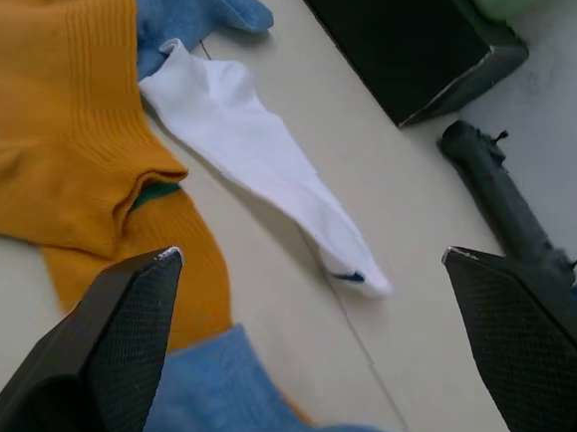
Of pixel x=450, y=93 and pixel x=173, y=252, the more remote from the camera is pixel x=450, y=93.
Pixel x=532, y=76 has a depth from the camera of 49.1 centimeters.
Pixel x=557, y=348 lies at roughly 6.1 centimeters from the camera.
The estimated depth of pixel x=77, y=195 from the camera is 16.0 centimeters.
